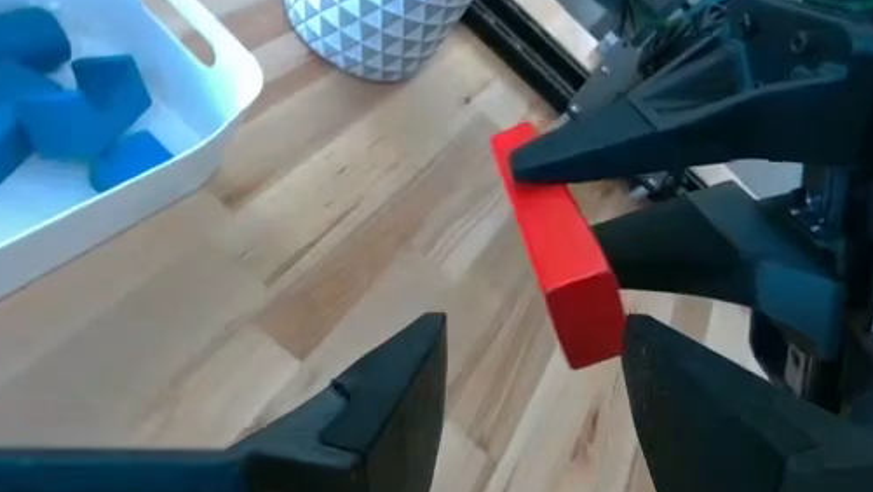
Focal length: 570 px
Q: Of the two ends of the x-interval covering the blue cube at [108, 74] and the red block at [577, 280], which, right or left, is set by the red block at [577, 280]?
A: Right
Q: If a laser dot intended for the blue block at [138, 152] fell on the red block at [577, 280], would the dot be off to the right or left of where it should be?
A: Right
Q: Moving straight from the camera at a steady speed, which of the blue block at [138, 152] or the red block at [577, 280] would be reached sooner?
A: The red block
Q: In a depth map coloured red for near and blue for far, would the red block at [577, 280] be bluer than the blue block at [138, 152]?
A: No
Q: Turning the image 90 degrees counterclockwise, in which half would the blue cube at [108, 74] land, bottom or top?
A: Bottom
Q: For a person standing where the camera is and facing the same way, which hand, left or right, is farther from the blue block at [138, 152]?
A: Right
